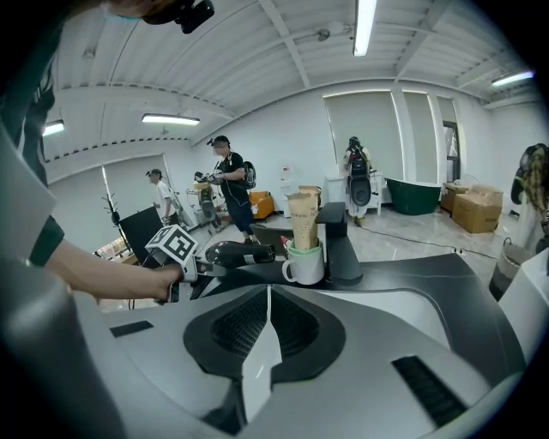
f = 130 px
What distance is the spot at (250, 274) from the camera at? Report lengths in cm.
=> About 36.3 cm from the camera.
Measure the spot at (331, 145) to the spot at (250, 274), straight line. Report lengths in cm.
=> Roughly 284.1 cm in a straight line.
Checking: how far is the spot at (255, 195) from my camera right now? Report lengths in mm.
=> Approximately 3113 mm.
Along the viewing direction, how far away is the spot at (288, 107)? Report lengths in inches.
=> Somewhere near 87.5 in.
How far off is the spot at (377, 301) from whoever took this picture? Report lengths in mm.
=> About 187 mm.
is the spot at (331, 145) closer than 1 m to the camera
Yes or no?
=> no
